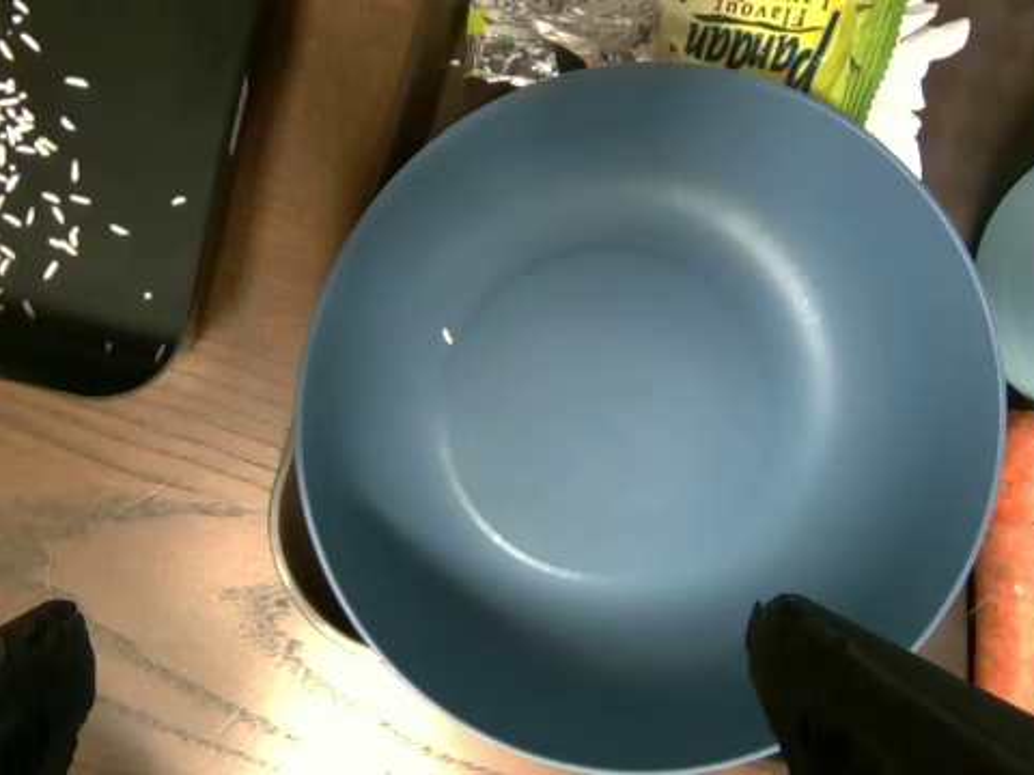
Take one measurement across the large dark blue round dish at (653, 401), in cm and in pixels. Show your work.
Real size ≈ 20.0 cm
Opposite edges: (298, 418), (1002, 418)
Size in pixels = 1002 - 298 = 704 px
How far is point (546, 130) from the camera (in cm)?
20.7
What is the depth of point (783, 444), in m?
0.242
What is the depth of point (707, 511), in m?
0.244
